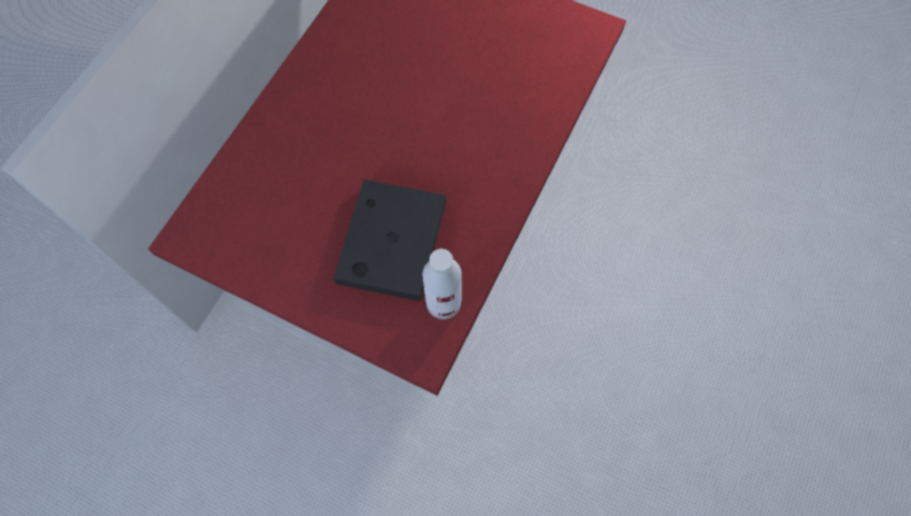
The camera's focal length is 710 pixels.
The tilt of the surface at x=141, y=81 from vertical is 0°.
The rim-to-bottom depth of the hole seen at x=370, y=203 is 0.5 cm.
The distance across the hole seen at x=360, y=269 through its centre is 2.5 cm.
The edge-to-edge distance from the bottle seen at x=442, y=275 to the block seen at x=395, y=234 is 0.7 cm.
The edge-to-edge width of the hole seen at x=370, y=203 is 1.6 cm.
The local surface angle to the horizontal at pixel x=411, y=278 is 0°.
